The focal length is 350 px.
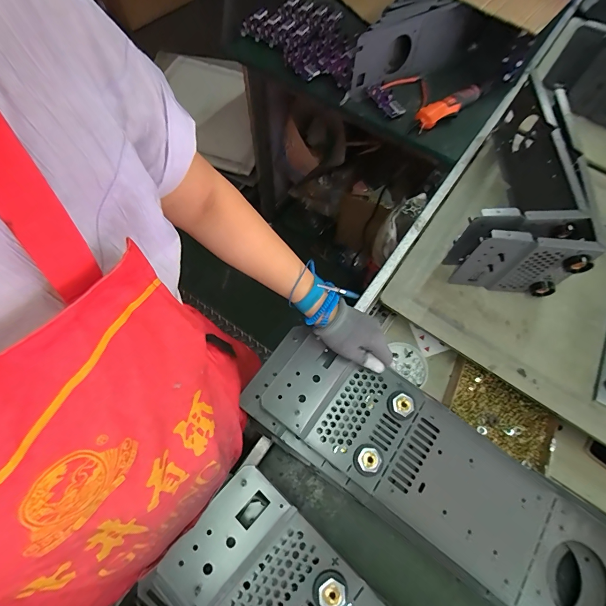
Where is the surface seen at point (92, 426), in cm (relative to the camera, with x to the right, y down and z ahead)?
(-13.0, 7.6, 21.6)

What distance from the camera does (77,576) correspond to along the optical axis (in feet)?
0.874

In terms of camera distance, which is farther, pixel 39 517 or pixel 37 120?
pixel 39 517

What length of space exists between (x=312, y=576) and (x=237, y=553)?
89 millimetres

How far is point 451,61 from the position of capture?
102.5 centimetres

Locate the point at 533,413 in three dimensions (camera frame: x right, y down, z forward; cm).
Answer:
(40.9, 19.6, 62.1)

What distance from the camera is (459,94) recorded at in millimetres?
890

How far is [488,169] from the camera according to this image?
32.39 inches

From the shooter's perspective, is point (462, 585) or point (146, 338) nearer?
point (146, 338)

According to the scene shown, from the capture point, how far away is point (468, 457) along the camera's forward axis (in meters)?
0.471

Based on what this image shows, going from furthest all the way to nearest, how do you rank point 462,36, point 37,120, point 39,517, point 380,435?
point 462,36 → point 380,435 → point 39,517 → point 37,120

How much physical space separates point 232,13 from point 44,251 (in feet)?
6.743

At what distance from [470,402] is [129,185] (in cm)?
62.6

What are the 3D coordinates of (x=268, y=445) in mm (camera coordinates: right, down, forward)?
(-53, 218, 535)

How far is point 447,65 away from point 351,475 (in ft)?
3.820

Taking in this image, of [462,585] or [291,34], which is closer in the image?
[462,585]

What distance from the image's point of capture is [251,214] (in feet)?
1.425

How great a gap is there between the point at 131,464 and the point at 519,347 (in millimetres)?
635

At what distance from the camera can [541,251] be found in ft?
1.785

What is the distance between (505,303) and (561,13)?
46.97 inches

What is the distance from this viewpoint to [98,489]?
226mm

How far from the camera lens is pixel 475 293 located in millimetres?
662

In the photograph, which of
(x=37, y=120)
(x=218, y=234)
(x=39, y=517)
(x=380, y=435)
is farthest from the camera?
(x=380, y=435)
